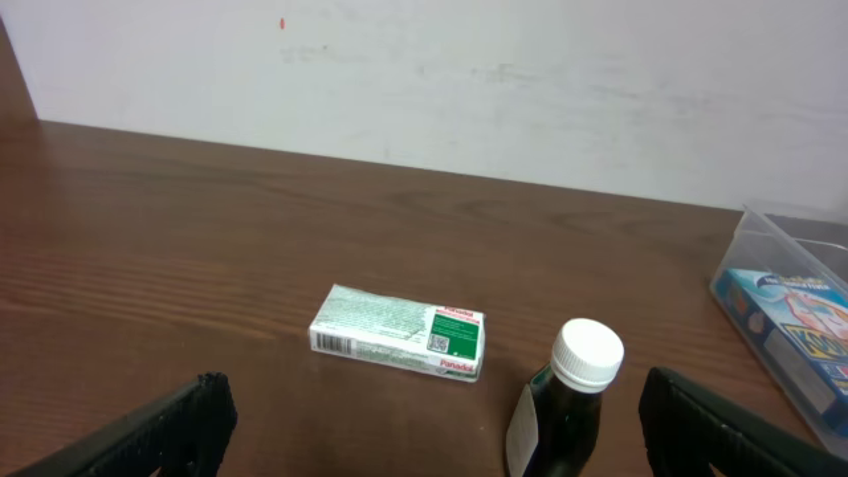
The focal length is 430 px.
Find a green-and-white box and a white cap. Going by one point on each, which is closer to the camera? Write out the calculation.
Green-and-white box: pixel (402, 333), depth ~ 30.4 cm
White cap: pixel (587, 357), depth ~ 19.2 cm
Depths: 19.2 < 30.4
Closer: white cap
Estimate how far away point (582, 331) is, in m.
0.203
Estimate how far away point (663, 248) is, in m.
0.510
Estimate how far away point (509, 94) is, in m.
0.561
